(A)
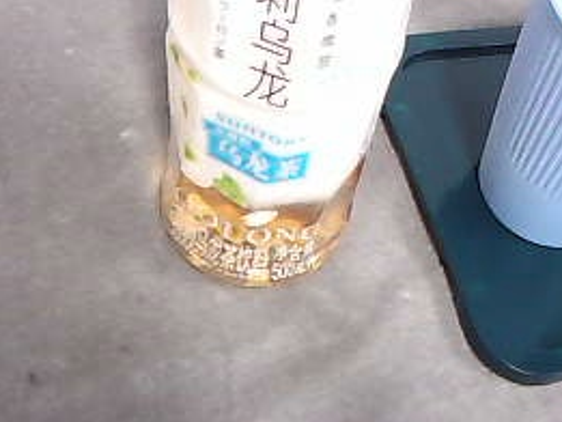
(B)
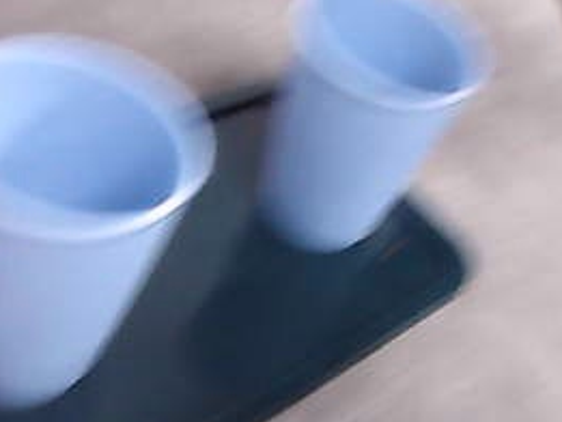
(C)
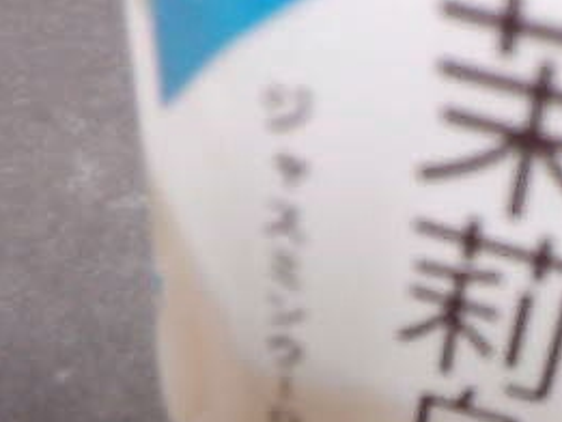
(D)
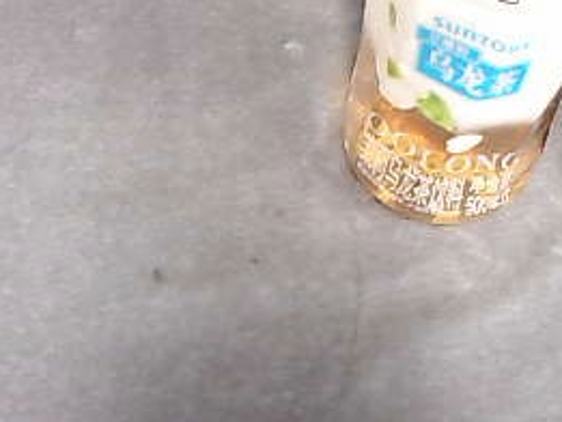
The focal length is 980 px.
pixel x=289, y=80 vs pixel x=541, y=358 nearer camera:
pixel x=541, y=358
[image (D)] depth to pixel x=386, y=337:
29.8cm
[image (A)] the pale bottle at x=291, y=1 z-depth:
23.8cm
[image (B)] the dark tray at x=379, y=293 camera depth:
48.6cm
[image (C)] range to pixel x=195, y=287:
8.1cm
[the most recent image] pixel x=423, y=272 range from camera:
31.1cm
